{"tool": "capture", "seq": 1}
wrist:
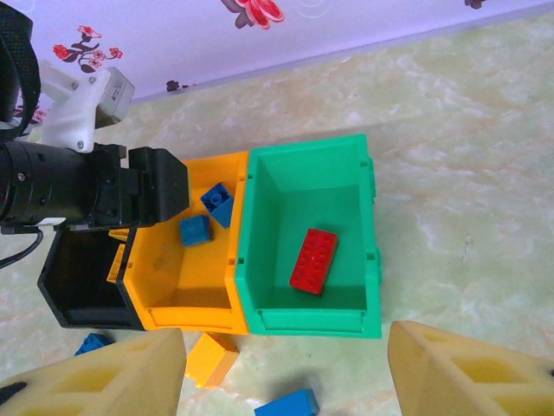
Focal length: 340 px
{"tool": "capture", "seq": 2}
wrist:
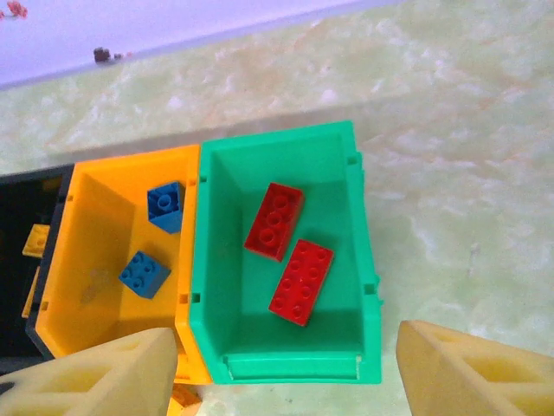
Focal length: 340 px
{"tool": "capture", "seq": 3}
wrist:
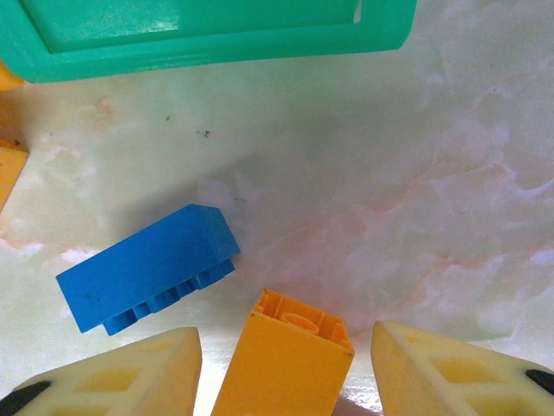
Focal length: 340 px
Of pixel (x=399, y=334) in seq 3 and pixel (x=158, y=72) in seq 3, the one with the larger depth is pixel (x=158, y=72) in seq 3.
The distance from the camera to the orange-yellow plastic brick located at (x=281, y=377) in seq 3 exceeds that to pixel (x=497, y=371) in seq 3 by 1.2 in.
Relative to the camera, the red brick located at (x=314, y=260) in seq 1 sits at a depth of 13.4 in.
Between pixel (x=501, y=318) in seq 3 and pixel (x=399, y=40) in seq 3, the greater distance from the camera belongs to pixel (x=501, y=318) in seq 3.
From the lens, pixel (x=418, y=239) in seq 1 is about 13.4 in away.
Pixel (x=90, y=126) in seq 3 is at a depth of 5.3 in.
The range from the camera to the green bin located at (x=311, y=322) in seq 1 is 11.8 in.
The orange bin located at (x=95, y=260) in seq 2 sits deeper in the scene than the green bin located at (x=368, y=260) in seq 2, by 3.3 in.
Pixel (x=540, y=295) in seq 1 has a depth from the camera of 11.3 in.
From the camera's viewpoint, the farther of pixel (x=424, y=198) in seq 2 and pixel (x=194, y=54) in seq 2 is pixel (x=194, y=54) in seq 2.
